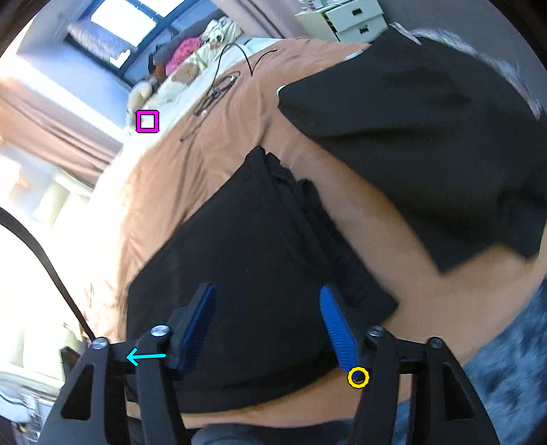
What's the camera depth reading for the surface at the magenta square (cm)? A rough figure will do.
138

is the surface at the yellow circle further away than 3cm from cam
Yes

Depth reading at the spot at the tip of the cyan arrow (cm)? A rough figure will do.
6

